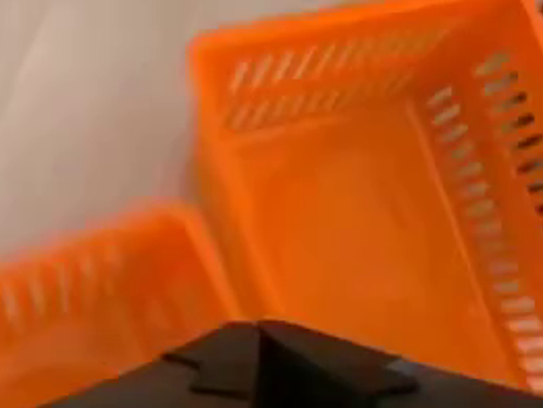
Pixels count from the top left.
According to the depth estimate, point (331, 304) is 24.0 cm from the camera.
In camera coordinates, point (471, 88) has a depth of 25.6 cm.
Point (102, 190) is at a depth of 23.0 cm.
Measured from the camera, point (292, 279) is 23.7 cm away.
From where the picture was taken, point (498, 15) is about 23.8 cm away.
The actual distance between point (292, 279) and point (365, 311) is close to 2.9 cm.
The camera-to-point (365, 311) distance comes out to 24.4 cm.
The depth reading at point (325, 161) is 25.7 cm.
